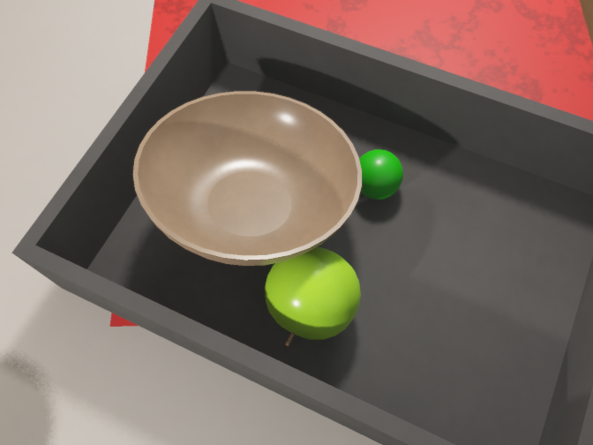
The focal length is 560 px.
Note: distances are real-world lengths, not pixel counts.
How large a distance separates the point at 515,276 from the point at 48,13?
20.12 inches

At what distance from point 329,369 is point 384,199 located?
5.71 inches

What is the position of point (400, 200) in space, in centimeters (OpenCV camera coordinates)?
(8.5, -1.8, 46.2)

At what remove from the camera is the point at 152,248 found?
45.9cm

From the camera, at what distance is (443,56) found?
52.6cm

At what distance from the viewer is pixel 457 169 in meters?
0.471

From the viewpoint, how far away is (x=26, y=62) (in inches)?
21.81

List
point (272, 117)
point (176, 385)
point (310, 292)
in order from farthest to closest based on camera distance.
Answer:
point (272, 117) > point (176, 385) > point (310, 292)

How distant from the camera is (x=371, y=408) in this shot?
0.328 metres

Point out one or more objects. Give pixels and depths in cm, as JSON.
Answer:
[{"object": "bowl", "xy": [247, 177], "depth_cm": 44.2}, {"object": "ball", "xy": [380, 174], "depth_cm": 43.2}]

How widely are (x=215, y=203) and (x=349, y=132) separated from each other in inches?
5.62

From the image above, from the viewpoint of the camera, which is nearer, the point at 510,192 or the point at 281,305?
the point at 281,305

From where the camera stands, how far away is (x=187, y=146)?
435mm

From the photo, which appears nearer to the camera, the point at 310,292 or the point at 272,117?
the point at 310,292

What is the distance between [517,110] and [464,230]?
101 millimetres

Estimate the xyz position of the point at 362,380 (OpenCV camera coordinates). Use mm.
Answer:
(47, 113, 404)

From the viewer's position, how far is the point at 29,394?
0.420 m

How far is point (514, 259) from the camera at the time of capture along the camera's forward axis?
1.426ft
